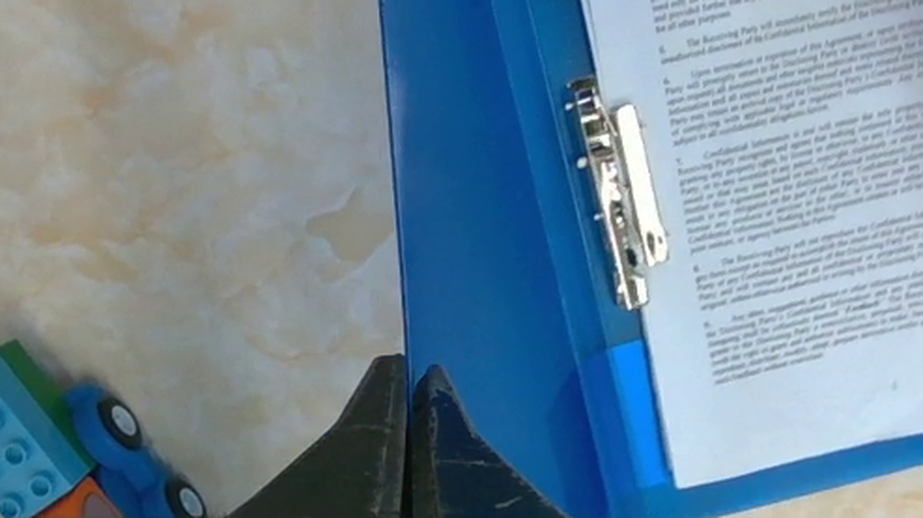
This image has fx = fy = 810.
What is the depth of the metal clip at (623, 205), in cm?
35.4
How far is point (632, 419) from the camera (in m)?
0.368
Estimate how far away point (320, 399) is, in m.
0.368
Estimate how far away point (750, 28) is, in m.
0.345
